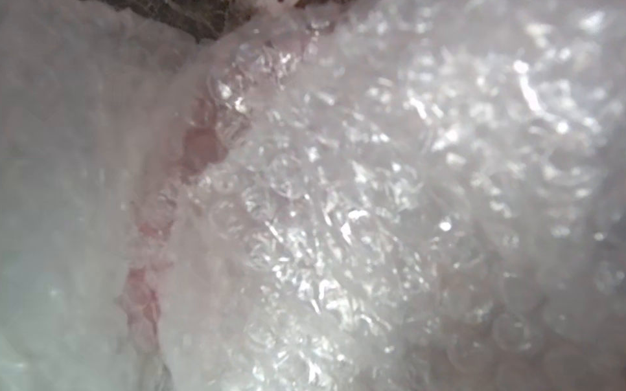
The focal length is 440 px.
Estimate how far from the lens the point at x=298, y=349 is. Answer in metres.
0.128
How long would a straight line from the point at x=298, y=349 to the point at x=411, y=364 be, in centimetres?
3.4
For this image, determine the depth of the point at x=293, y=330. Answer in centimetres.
12.9
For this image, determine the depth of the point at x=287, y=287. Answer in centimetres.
13.0
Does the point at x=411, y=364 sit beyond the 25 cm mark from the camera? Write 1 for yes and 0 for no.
0
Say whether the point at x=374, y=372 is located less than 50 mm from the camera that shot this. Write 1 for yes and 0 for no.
0
